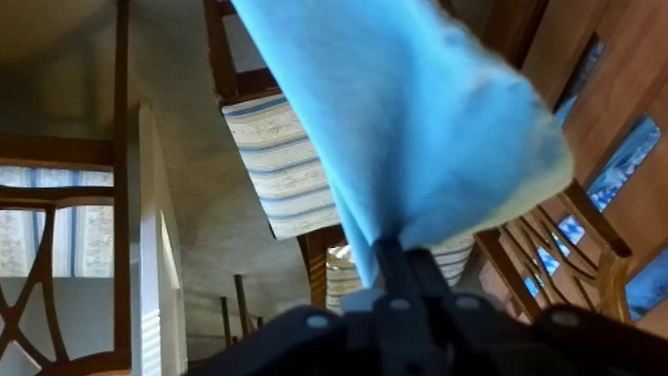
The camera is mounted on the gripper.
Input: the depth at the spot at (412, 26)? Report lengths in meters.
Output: approximately 0.16 m
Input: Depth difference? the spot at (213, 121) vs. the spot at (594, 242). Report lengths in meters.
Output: approximately 0.71 m
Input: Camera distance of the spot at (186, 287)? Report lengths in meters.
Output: approximately 2.50 m
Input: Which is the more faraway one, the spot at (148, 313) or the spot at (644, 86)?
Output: the spot at (148, 313)
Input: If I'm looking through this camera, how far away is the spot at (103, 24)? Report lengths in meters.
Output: approximately 1.32 m
